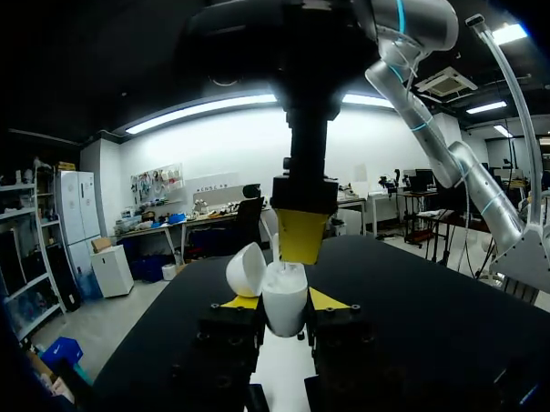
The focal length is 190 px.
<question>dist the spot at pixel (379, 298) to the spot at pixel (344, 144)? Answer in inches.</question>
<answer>That's roughly 128.9 inches.</answer>
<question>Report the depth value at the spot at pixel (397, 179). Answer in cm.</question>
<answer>Looks like 269.3 centimetres.</answer>
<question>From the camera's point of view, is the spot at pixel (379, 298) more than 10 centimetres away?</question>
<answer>yes</answer>
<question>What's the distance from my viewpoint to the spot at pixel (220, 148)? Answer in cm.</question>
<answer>About 303.3 centimetres from the camera.</answer>
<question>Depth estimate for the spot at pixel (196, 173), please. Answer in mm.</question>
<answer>3007 millimetres from the camera.</answer>
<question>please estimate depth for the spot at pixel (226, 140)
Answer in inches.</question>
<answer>119.6 inches or so.</answer>
